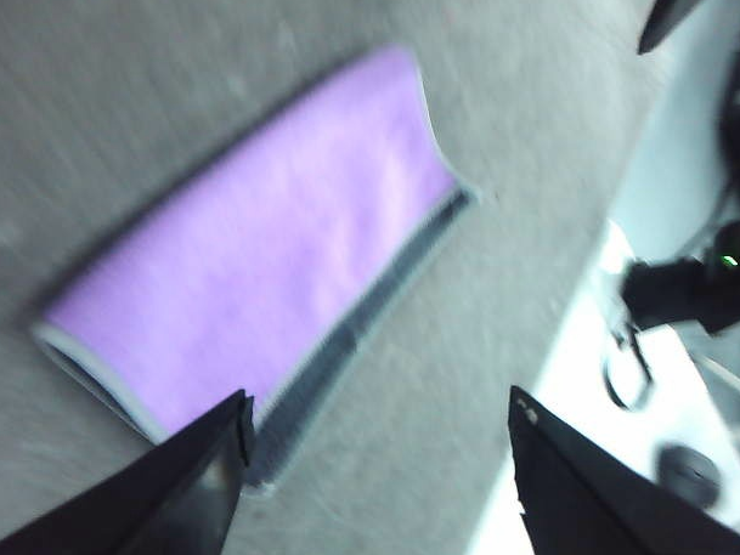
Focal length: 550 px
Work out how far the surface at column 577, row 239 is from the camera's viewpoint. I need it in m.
~0.509 meters
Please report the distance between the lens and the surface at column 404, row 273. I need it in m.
~0.346 meters
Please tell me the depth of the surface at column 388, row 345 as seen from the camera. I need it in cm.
~33.5 centimeters
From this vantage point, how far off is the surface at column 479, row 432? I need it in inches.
~15.1 inches
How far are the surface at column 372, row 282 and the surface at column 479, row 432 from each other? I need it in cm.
~14.4 centimeters
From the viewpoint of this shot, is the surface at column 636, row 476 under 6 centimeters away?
nope
